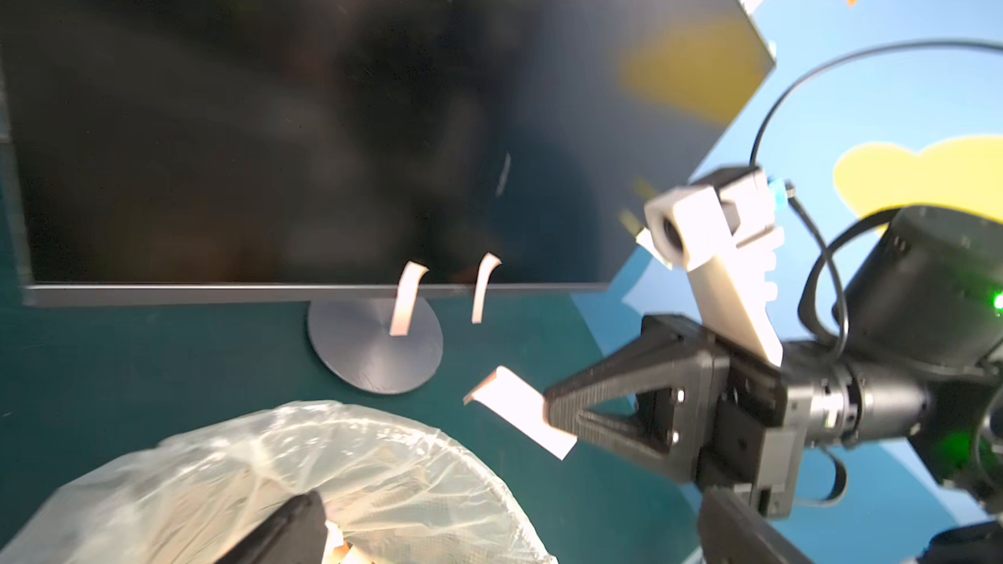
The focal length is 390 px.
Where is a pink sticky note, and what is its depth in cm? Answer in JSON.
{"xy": [511, 401], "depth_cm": 18.8}
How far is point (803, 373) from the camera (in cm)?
17.6
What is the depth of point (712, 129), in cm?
48.6
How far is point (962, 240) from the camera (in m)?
0.181
